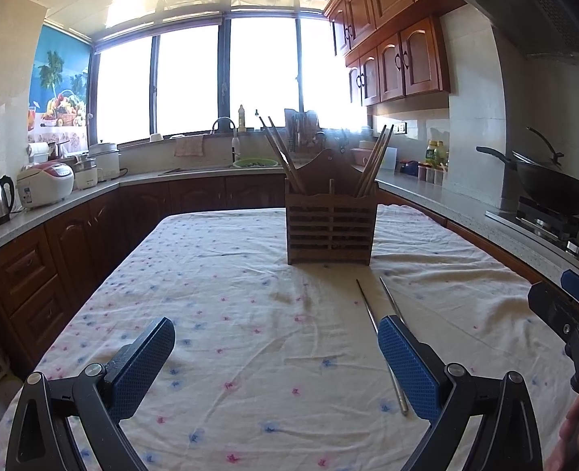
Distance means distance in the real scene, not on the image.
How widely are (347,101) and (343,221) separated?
1.90 metres

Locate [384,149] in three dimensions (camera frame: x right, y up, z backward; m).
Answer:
(0.166, 0.149, -0.393)

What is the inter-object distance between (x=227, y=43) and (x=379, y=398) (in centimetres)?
247.8

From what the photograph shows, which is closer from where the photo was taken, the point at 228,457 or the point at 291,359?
the point at 228,457

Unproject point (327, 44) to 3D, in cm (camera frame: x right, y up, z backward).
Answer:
(38.7, 177.6, -181.3)

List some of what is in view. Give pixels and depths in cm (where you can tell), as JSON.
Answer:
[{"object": "cloth-covered table", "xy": [225, 304], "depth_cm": 30.0}, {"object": "stove", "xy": [540, 224]}, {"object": "sink", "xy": [221, 167]}, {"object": "wooden slatted utensil holder", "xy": [330, 227], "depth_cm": 39.0}]

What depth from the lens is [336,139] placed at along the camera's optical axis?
1801 millimetres

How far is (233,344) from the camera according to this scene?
23.4 centimetres

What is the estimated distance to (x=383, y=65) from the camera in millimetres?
1236

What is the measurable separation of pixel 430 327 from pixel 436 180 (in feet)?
3.54

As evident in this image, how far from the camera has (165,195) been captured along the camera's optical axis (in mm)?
1380

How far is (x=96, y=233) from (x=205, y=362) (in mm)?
1287

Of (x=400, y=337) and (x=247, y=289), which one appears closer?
(x=400, y=337)

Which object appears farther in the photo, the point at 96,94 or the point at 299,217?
the point at 96,94

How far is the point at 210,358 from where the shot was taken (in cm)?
21.3

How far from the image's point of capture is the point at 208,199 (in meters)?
1.43

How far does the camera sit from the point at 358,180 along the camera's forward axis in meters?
0.42

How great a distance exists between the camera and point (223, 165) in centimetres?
185.4
